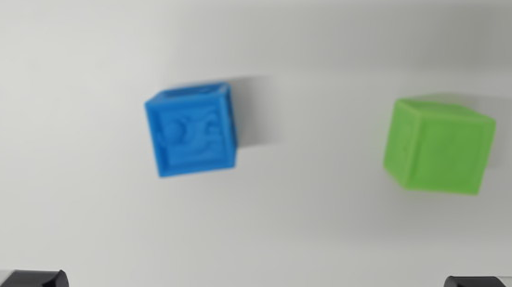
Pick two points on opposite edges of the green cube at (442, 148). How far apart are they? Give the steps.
Real span ≈ 7.5 cm
Edge pixels: (386, 139), (489, 156)
Span in pixels = √((489 − 386)² + (156 − 139)²) = 104 px
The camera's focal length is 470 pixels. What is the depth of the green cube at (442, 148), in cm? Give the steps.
Depth = focal length × real span ÷ span in pixels = 470 × 7.5 ÷ 104 = 33.9 cm
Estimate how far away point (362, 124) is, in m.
0.373
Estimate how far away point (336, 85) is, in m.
0.364
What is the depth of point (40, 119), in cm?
36.6
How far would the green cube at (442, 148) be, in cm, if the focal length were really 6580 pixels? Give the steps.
Depth = focal length × real span ÷ span in pixels = 6580 × 7.5 ÷ 104 = 474.5 cm
